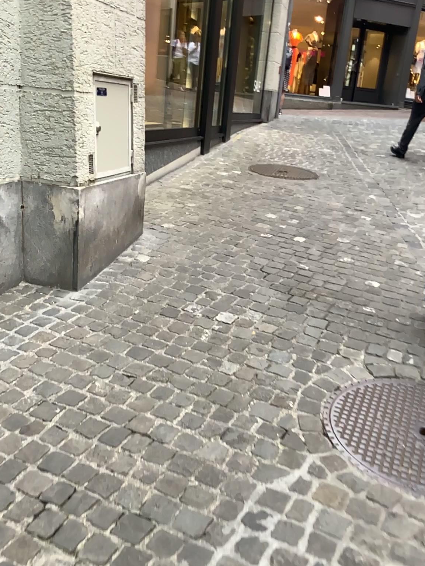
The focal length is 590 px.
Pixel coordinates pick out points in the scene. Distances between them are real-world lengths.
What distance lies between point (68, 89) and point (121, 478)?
1.89 meters

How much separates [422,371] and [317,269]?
115 centimetres

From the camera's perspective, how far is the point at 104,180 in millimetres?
3116

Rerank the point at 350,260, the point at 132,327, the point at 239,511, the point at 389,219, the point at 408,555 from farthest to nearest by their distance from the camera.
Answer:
the point at 389,219
the point at 350,260
the point at 132,327
the point at 239,511
the point at 408,555

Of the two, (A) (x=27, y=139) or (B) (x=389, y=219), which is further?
(B) (x=389, y=219)

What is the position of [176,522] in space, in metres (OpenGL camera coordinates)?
(-0.10, -0.69, -1.67)

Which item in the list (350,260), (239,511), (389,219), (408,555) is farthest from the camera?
(389,219)

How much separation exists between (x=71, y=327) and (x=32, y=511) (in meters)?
1.15

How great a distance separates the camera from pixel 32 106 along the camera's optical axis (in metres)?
2.82

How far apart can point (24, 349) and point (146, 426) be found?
0.74m

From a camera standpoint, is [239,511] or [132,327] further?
[132,327]

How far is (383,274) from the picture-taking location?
11.7ft

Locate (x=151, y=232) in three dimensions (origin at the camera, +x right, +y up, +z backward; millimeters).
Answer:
(-412, 336, -3958)

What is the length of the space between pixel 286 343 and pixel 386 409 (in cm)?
57

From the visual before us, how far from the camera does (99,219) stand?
3146mm

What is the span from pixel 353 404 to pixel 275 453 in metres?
0.47

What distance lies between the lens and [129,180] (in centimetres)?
345

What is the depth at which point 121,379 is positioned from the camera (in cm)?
234

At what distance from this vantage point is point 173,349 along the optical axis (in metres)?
2.58

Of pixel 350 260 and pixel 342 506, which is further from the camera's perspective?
pixel 350 260

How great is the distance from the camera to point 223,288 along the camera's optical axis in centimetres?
320

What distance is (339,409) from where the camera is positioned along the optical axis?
225cm

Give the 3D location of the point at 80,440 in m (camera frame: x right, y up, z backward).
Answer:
(-0.45, -0.53, -1.97)
